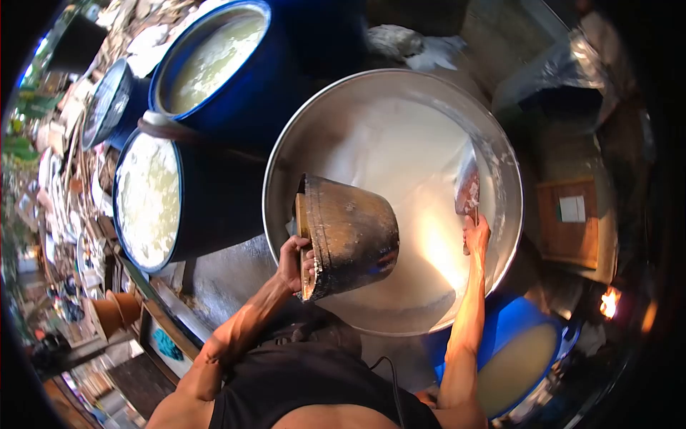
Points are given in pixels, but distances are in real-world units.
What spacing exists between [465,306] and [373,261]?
0.895 ft

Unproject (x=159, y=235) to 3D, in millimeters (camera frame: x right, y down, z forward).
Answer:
(-565, 70, 564)

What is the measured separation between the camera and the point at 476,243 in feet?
1.604

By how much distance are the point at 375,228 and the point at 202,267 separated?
160.3 cm

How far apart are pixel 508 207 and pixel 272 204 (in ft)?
2.570

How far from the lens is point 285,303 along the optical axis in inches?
17.37

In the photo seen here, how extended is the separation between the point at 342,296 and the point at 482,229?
1.696ft

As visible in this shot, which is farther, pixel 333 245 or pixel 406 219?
pixel 406 219

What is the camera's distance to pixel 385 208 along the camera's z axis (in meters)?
0.483

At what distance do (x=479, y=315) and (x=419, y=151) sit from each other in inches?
21.77

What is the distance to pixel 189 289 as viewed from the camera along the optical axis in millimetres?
1523

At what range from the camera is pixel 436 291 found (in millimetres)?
695

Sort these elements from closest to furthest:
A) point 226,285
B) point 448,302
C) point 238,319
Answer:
1. point 238,319
2. point 448,302
3. point 226,285

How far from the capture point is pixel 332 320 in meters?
0.488

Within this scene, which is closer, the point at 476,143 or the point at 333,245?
the point at 333,245

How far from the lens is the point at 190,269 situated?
1.512 meters

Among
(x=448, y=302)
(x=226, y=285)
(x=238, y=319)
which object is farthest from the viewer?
(x=226, y=285)

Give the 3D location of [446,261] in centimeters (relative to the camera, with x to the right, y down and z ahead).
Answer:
(41.6, 16.7, 68.4)

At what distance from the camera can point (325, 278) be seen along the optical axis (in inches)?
14.81

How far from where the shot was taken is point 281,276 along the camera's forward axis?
44.1 cm

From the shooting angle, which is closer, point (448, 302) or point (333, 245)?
point (333, 245)

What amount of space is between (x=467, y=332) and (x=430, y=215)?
431 millimetres

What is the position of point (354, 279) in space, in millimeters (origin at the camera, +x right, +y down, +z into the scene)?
(50, 129, 418)
